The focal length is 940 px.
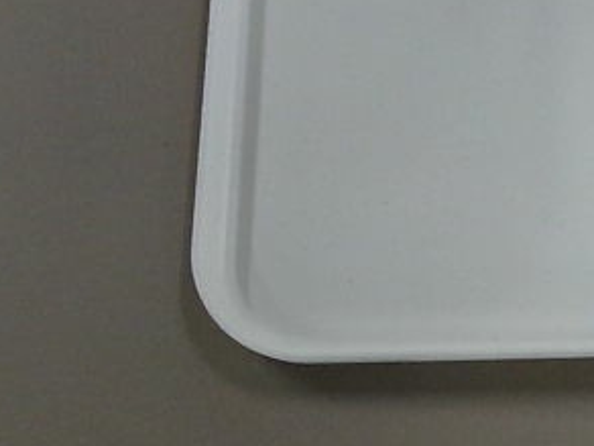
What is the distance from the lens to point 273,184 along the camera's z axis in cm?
29.1

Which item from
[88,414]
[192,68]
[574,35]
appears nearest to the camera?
[88,414]

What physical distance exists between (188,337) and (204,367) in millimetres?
11

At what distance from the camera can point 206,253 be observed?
27.9cm

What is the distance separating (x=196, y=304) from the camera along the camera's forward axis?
0.921 ft

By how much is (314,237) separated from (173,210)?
0.045m

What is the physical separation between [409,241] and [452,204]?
17mm

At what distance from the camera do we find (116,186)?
0.301 m

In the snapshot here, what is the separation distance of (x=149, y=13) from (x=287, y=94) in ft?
0.192

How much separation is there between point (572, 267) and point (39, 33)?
0.631 ft

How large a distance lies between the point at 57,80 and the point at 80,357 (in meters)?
0.096

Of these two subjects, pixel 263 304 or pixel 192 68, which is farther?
pixel 192 68

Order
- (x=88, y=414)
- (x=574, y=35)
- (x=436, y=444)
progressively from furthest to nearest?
(x=574, y=35)
(x=88, y=414)
(x=436, y=444)

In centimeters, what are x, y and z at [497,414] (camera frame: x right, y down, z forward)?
(5.5, 5.2, 25.2)

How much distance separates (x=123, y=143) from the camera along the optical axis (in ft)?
1.008

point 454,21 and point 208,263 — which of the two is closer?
point 208,263

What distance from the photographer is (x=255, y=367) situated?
0.885ft

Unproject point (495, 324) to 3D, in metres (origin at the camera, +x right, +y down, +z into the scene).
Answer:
(0.056, 0.029, 0.261)

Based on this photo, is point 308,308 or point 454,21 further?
point 454,21

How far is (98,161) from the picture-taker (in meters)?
0.306

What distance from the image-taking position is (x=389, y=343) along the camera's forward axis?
0.262m

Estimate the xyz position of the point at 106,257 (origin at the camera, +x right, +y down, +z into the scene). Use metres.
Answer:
(-0.058, 0.011, 0.292)

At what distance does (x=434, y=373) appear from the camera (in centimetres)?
25.9
